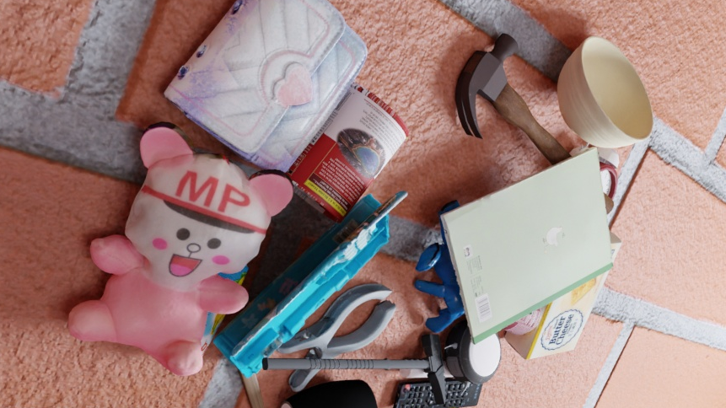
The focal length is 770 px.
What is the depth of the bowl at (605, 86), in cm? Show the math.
Edges: (602, 38), (602, 148)
Real span across the line of sight ≈ 14.5 cm
Span in pixels = 148 − 38 = 110 px
Distance = focal length × real span / span in pixels = 770 × 14.5 / 110 = 101.5 cm
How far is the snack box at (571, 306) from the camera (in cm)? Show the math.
Edges: (508, 343), (620, 240)
Real span across the line of sight ≈ 22.6 cm
Span in pixels = √((620 − 508)² + (343 − 240)²) = 152 px
Distance = focal length × real span / span in pixels = 770 × 22.6 / 152 = 114.5 cm
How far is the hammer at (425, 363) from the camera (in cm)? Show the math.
Edges: (263, 359), (444, 395)
Real span across the line of sight ≈ 22.0 cm
Span in pixels = √((444 − 263)² + (395 − 359)²) = 185 px
Distance = focal length × real span / span in pixels = 770 × 22.0 / 185 = 91.6 cm
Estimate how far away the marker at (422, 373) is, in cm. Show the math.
Edges: (399, 373), (449, 371)
Real span across the line of sight ≈ 7.0 cm
Span in pixels = √((449 − 399)² + (373 − 371)²) = 50 px
Distance = focal length × real span / span in pixels = 770 × 7.0 / 50 = 107.8 cm
